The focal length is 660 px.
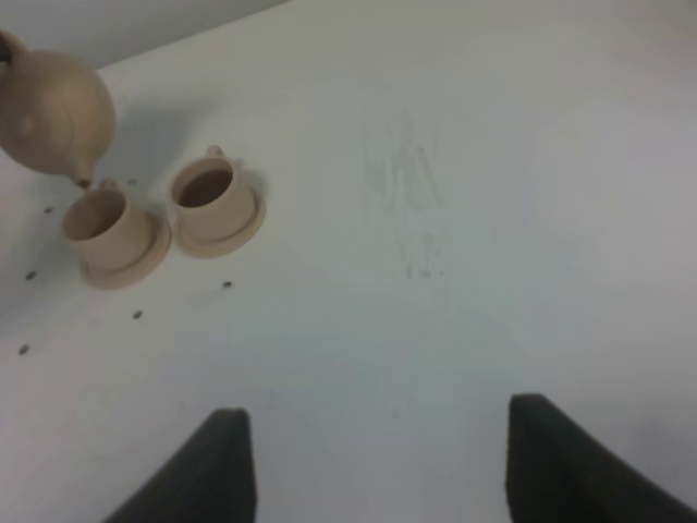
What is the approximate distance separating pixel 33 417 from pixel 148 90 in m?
0.385

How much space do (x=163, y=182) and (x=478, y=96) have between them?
0.301 meters

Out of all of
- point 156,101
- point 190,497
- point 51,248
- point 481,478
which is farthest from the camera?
point 156,101

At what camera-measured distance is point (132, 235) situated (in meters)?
0.523

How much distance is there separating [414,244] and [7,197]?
41.8cm

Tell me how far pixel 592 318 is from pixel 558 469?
0.370m

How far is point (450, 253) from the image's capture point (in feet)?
1.640

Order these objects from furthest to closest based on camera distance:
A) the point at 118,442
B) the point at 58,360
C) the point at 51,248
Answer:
the point at 51,248, the point at 58,360, the point at 118,442

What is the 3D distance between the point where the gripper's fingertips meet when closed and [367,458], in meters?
0.308

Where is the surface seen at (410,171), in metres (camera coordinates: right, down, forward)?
(0.050, -0.077, 0.564)

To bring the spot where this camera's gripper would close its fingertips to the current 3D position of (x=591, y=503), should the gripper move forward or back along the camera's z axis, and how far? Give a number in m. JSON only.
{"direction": "back", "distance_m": 0.039}

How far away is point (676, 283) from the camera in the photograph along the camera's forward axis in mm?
440

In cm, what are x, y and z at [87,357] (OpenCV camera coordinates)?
(-20.2, 7.3, 51.2)

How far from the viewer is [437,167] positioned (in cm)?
56.0

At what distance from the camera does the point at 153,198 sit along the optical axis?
61.2cm

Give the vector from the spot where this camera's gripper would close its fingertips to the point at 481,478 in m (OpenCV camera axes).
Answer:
(0.074, 0.096, 0.270)

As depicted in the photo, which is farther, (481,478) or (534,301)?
(534,301)

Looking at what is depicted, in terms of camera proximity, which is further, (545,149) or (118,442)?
(545,149)

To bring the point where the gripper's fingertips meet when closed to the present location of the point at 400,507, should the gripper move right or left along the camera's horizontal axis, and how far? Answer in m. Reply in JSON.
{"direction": "right", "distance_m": 0.026}

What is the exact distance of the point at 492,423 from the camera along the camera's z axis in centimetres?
40.9

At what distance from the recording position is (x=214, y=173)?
54.2cm

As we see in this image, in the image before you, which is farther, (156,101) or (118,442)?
(156,101)

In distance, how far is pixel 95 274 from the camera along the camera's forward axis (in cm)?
55.5

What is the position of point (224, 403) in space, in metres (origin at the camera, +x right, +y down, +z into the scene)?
(-0.087, 0.098, 0.462)

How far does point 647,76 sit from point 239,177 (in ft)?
1.172

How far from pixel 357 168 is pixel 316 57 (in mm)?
183

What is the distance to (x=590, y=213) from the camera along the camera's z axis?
49.4 centimetres
